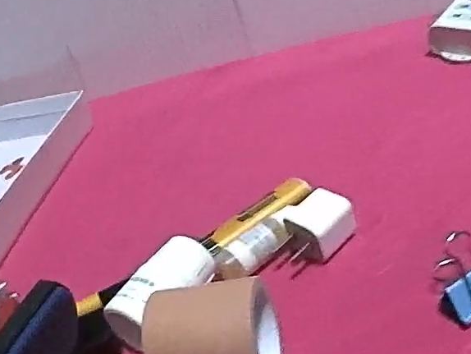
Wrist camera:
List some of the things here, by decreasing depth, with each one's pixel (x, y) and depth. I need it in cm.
- small clear bottle: [251, 250], 26.9 cm
- white power adapter: [319, 224], 26.1 cm
- white plastic bottle: [182, 261], 25.4 cm

